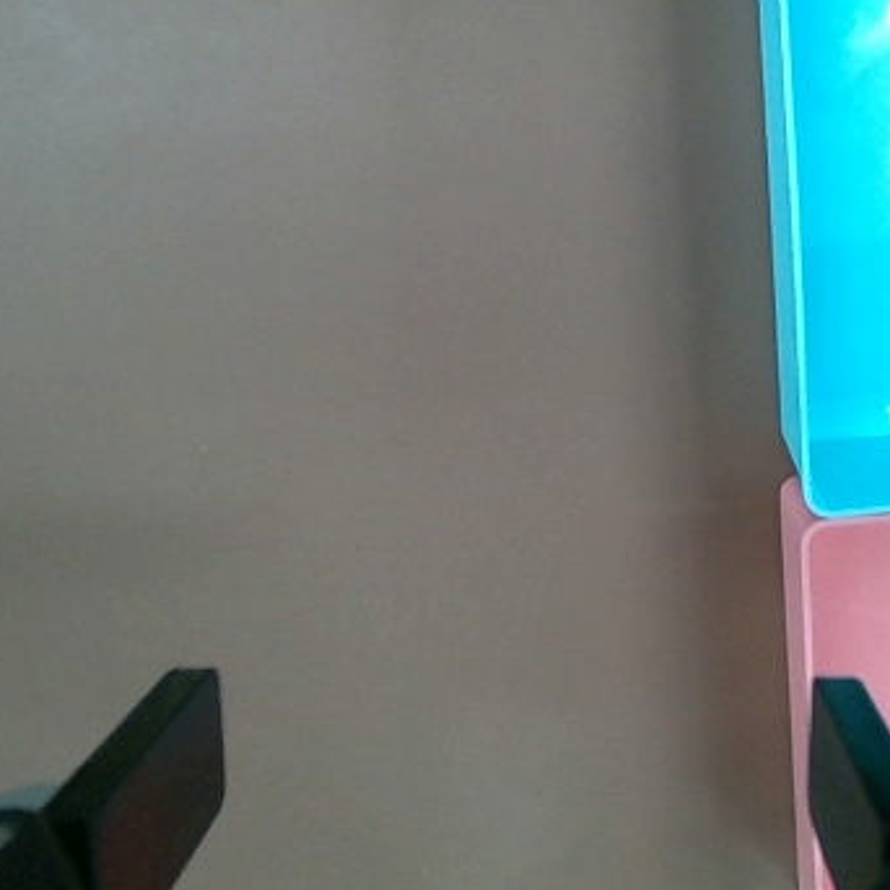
Compute the lateral displacement of the blue bin @ (792, 175) from the center of the fingertips. (in centimetres)
It comes to 11.2 cm to the right.
What's the range from the camera to the blue bin @ (792, 175)? (in centimetres)
The camera is 48.4 cm from the blue bin @ (792, 175).
